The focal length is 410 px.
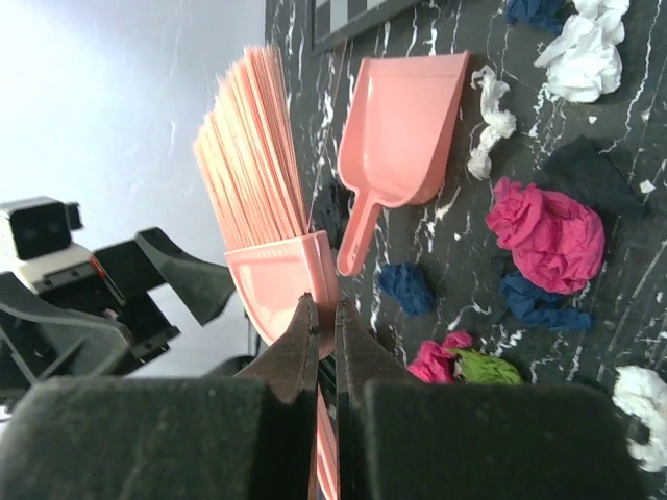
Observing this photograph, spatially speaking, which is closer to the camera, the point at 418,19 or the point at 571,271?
the point at 571,271

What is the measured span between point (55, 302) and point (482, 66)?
34.5cm

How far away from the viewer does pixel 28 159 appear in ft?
2.000

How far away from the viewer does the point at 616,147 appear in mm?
219

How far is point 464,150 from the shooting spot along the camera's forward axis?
0.314m

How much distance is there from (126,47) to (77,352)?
0.558 m

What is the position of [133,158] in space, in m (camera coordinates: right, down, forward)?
(-0.332, -0.158, 0.674)

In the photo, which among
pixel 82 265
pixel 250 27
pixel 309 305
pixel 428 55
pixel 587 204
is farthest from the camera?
pixel 250 27

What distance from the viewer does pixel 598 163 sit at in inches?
8.56

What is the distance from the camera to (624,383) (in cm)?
21.4

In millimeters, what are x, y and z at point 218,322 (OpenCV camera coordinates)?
(-238, 141, 842)

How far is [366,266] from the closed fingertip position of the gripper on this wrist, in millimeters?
303

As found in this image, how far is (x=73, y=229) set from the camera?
0.335 m

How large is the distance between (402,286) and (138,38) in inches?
22.79

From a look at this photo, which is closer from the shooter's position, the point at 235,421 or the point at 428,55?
the point at 235,421

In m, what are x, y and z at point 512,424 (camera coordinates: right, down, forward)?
(0.014, 0.013, 0.032)

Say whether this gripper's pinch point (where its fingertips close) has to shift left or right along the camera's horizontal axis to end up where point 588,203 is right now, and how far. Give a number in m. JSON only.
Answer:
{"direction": "right", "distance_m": 0.138}

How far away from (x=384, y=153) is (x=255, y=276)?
26.2 centimetres

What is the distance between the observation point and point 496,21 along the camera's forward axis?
278 mm

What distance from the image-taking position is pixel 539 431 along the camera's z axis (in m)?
0.032

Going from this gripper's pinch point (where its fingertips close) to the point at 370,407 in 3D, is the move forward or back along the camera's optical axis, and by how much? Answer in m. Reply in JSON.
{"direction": "back", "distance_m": 0.114}

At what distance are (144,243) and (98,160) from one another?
40.5 centimetres

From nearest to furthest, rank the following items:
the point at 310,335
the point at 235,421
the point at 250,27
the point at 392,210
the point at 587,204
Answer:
the point at 235,421, the point at 310,335, the point at 587,204, the point at 392,210, the point at 250,27

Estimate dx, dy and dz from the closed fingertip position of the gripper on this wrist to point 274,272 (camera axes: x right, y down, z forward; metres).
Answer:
(-0.022, -0.013, 0.012)

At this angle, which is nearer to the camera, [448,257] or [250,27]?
[448,257]

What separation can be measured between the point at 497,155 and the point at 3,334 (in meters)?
0.346

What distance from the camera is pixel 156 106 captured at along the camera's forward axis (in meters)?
0.666
